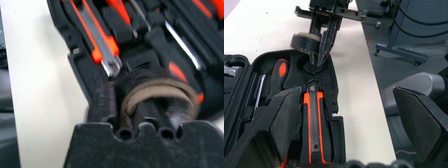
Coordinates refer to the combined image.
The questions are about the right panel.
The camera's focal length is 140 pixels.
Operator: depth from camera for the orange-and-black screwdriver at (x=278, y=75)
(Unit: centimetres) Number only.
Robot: 22.2
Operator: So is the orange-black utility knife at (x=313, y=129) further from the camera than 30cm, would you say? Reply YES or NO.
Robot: NO
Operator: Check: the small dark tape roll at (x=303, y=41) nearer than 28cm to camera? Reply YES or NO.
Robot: YES
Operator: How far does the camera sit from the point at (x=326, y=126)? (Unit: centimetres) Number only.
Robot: 17.6
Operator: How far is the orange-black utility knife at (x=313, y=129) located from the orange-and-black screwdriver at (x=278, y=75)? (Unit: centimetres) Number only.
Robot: 10.8
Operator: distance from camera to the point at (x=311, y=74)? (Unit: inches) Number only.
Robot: 9.0
